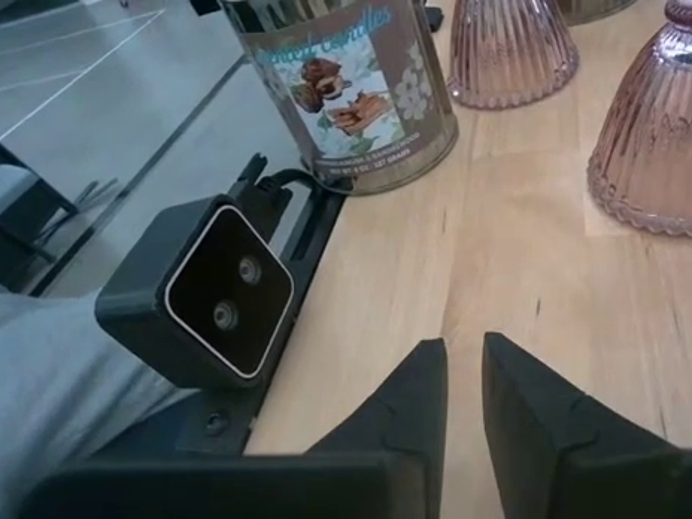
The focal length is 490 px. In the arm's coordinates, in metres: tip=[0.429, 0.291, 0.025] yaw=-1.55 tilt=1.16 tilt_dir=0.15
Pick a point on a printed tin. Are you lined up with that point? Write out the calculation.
Printed tin: pixel (343, 75)
Where the gripper would land if lowered straight down: (494, 426)
Gap right in the picture ~ -0.036 m
Gap up in the picture ~ 0.119 m
Picture right, in the arm's axes = (cos(yaw), sin(yaw)) = (cos(-1.55), sin(-1.55)) = (0.021, -1.000)
Picture up, in the arm's axes = (-sin(yaw), cos(yaw)) = (1.000, 0.021)
Move = gap right * picture right + gap up * picture up = -0.036 * (0.021, -1.000) + 0.119 * (1.000, 0.021) = (0.118, 0.038) m
New position = tip + move = (0.429, 0.291) + (0.118, 0.038) = (0.547, 0.329) m
Distance to move = sqrt(0.118**2 + 0.038**2) = 0.124 m
Lined up (within 0.02 m)? 0.124 >= 0.02, so no
